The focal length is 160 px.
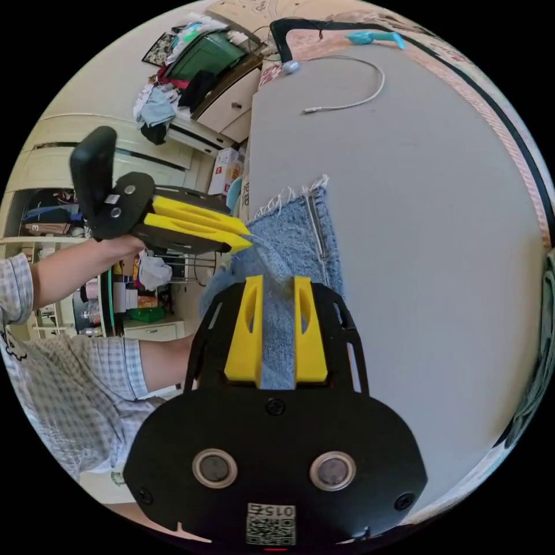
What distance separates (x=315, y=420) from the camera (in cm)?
4.0

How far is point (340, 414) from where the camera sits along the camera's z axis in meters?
0.04

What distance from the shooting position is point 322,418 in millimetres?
40

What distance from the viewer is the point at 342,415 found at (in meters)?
0.04

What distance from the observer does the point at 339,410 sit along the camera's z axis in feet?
0.14

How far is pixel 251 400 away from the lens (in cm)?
4.6

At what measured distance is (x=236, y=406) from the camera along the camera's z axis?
4.4 cm

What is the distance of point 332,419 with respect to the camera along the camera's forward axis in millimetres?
40
